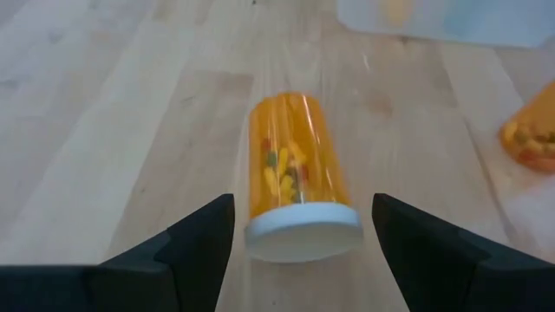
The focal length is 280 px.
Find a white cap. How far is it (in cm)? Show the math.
Pixel: (303, 232)
Endpoints: (245, 240), (360, 224)
Size in the image = √((360 − 245)² + (240 − 224)²) = 116 px
Real size ≈ 3.9 cm
Distance from the camera = focal length × real size / size in the image = 280 × 3.9 / 116 = 9.4 cm
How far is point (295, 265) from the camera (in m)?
0.123
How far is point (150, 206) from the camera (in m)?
0.134
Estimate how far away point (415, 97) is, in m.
0.188
